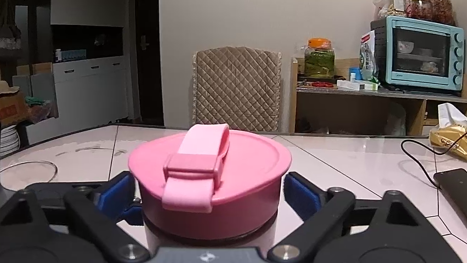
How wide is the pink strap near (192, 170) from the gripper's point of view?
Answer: 2.3 centimeters.
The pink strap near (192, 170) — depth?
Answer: 10.3 centimeters.
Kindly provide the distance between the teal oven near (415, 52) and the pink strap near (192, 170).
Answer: 118.7 centimeters.
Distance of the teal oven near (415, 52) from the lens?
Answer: 84.5 centimeters.
